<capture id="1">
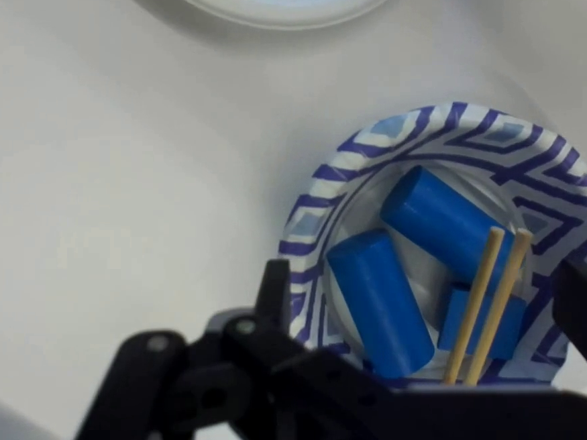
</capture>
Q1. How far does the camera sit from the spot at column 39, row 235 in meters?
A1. 0.221

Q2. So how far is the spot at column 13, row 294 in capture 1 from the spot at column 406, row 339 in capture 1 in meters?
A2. 0.174

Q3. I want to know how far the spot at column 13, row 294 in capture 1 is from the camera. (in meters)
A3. 0.224

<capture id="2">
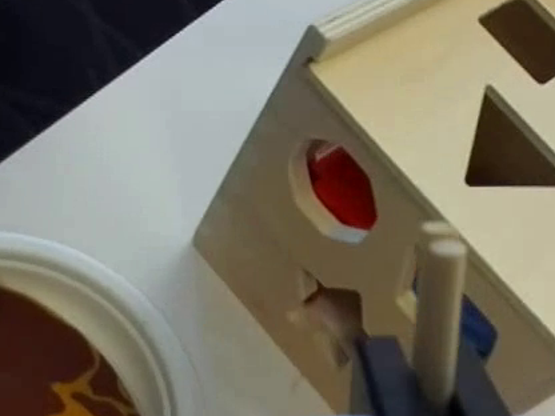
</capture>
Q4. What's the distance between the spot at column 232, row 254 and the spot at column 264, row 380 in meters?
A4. 0.057

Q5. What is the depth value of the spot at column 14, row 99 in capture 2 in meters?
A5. 1.492

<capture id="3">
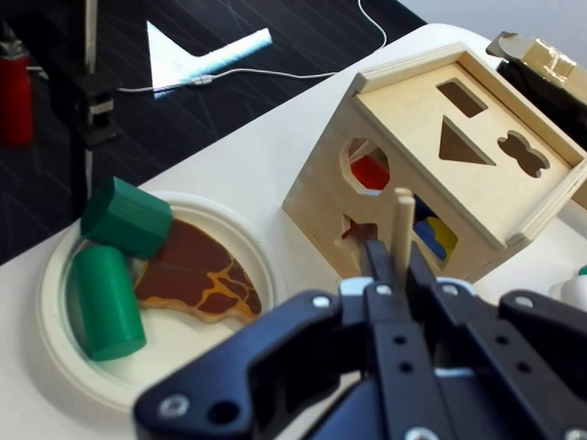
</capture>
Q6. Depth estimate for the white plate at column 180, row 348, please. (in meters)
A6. 0.285

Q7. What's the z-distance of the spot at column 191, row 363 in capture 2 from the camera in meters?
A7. 0.411

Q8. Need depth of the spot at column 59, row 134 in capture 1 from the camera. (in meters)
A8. 0.215

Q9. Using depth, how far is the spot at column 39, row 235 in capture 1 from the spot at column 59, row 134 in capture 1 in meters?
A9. 0.045

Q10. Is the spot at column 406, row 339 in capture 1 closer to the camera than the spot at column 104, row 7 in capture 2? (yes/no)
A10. yes

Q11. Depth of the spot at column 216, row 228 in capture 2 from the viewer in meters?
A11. 0.425

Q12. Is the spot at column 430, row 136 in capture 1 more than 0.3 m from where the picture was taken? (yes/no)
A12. no

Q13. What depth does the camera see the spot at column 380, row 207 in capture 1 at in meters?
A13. 0.231

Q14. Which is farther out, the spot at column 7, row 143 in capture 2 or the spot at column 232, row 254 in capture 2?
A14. spot at column 7, row 143 in capture 2

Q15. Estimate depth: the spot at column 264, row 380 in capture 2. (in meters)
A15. 0.420

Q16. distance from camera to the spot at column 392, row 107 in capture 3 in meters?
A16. 0.293

